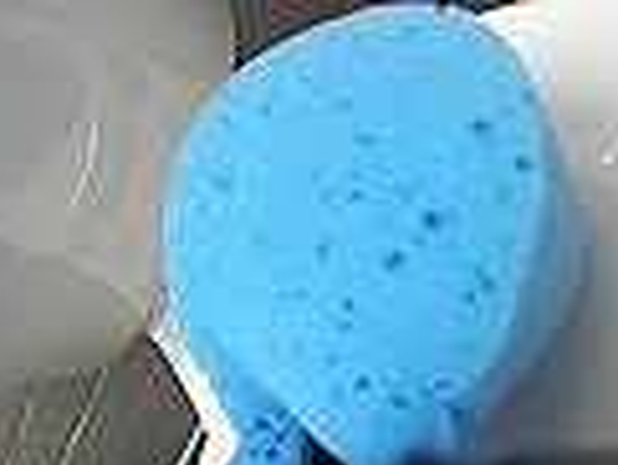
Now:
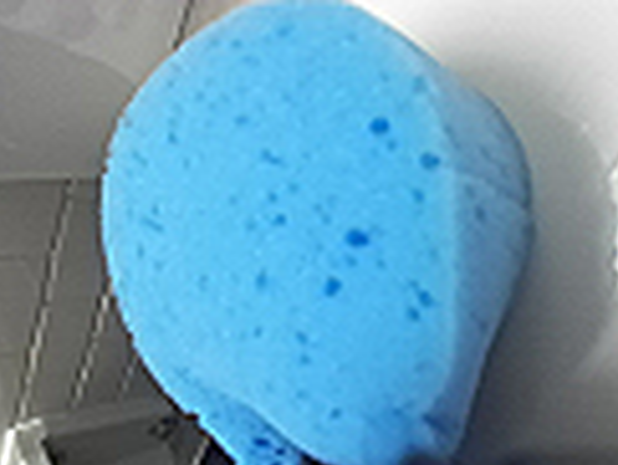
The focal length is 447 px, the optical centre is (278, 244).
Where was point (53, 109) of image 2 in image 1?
[60, 337]
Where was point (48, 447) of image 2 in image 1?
out of view
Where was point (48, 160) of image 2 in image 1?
[48, 368]
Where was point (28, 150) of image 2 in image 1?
[32, 365]
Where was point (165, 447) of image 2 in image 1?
out of view
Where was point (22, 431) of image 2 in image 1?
out of view
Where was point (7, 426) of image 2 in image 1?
out of view
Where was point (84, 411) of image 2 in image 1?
out of view
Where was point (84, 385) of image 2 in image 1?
out of view
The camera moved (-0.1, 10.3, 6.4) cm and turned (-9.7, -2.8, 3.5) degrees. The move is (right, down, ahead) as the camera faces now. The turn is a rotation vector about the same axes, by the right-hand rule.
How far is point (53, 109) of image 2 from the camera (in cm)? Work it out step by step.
In image 1: (60, 337)
Lens distortion: small
Without the rotation = (60, 337) rotated by (9.7, 2.8, -3.5) degrees = (94, 271)
Parallax in y = 271 - 109 = 162 px
Pixels from centre = 271 - 244 = 27 px
Depth = (focal length * move down - pixels from centre * move ahead) / parallax = (447 * 10.3 - 27 * 6.4) / 162 = (4604.1 - 172.8) / 162 = 4431.3 / 162 = 27.4 cm
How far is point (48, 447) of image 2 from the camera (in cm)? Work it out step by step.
In image 1: out of view, so can't triangulate
Depth by eye ~ 70.6 cm
